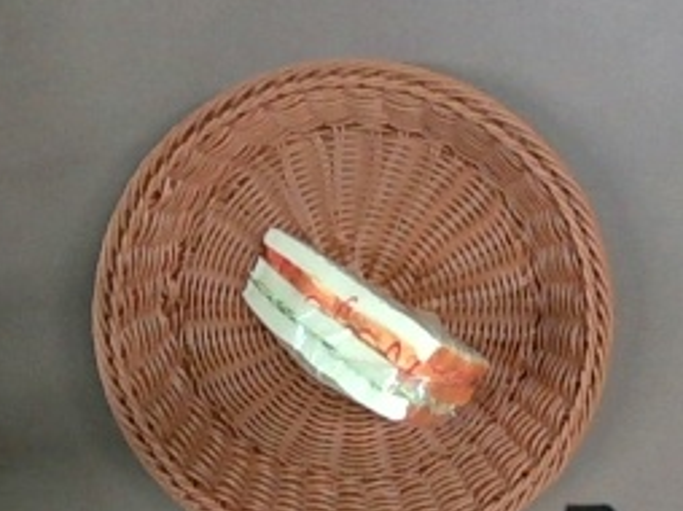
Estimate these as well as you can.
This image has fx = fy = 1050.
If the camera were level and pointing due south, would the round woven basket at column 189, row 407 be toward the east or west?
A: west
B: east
B
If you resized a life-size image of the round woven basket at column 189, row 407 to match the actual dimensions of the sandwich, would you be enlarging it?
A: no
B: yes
A
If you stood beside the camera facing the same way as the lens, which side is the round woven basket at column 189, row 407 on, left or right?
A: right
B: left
B
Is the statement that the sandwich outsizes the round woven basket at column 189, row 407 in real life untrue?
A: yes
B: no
A
